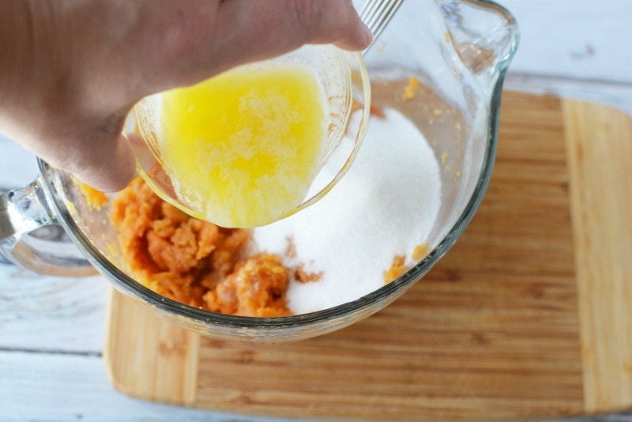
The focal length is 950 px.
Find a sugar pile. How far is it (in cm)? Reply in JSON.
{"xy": [361, 218], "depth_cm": 45.6}
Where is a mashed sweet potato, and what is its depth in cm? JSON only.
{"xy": [196, 258], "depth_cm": 45.7}
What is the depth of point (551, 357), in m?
0.498
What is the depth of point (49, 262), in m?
0.467
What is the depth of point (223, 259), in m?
0.463
